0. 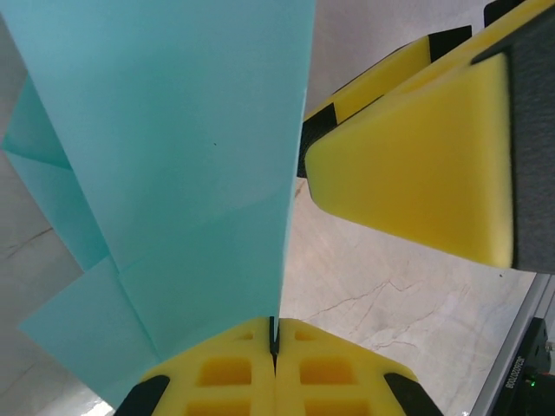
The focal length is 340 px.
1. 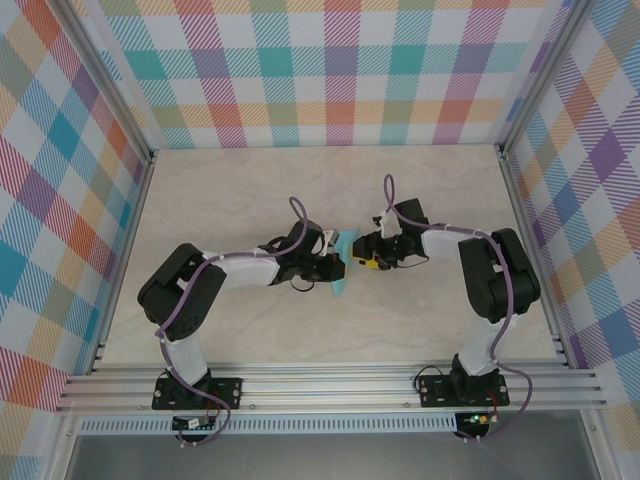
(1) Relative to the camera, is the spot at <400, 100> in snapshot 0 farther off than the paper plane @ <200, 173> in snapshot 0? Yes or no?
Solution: No.
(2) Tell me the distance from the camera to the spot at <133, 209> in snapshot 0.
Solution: 10.4 cm.
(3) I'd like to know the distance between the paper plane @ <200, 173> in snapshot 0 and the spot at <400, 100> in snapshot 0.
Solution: 6.3 cm.
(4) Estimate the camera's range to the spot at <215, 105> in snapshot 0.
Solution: 9.9 cm.
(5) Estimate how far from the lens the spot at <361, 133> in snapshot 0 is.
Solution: 6.6 cm.
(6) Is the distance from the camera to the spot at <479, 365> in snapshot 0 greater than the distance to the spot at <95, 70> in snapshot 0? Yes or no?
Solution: Yes.
